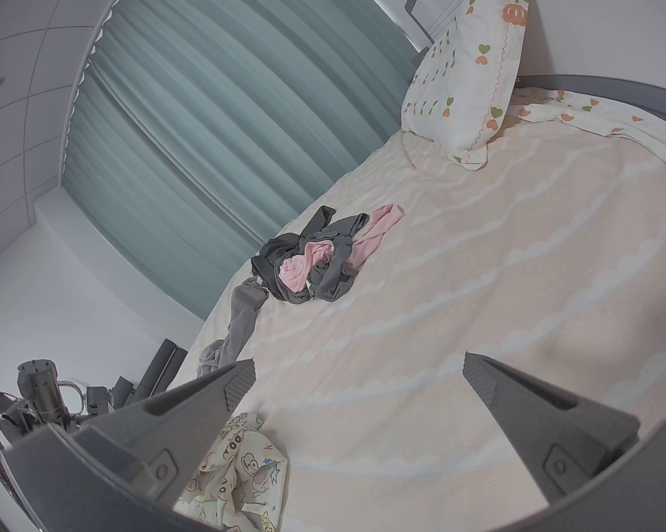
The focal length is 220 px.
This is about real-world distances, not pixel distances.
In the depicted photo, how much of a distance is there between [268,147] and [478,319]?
4.909 ft

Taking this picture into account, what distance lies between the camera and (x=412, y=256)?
302 millimetres

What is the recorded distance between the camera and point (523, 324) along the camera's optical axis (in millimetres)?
138

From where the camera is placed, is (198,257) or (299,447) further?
(198,257)

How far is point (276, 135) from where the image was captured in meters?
1.251

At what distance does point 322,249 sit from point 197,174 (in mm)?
1559

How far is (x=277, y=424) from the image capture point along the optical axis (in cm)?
27.7

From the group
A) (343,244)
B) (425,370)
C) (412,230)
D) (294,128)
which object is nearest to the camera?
(425,370)

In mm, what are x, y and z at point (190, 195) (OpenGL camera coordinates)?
(-1134, 538, -1558)

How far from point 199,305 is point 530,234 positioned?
286.2cm

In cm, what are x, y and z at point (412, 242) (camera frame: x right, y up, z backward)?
(12.0, 3.6, -32.3)

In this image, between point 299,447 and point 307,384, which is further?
point 307,384

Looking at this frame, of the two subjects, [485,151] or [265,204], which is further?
[265,204]

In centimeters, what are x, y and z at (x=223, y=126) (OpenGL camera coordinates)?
(-74.2, 89.9, -123.0)

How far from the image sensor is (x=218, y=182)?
4.841 feet

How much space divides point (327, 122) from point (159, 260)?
7.051 ft

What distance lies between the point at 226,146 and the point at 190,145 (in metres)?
0.302

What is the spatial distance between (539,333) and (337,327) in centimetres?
25.6

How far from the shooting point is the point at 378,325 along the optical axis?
0.269 meters

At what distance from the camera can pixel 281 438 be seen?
0.831 ft

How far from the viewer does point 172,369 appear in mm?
2048

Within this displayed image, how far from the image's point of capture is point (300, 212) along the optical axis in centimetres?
156.8

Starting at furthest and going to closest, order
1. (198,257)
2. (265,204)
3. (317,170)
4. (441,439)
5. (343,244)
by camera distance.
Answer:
(198,257), (265,204), (317,170), (343,244), (441,439)
